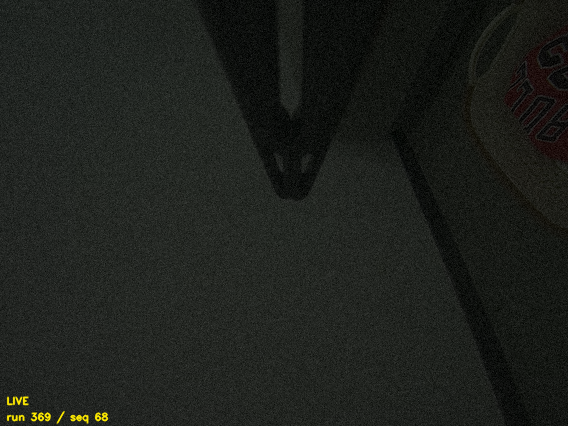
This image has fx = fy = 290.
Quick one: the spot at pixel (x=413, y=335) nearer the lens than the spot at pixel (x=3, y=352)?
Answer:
nope
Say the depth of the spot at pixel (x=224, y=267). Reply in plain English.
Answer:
Estimated at 53.4 cm.
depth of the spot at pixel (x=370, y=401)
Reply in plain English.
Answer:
50.8 cm, roughly.
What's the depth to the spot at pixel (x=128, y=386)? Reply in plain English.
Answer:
That's 42.9 cm.
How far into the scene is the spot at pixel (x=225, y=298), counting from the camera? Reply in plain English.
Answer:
Looks like 51.1 cm.
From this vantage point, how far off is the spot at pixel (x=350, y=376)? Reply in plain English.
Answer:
52.5 cm or so.
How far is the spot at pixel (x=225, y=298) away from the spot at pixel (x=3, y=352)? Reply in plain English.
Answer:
Just about 32.9 cm.
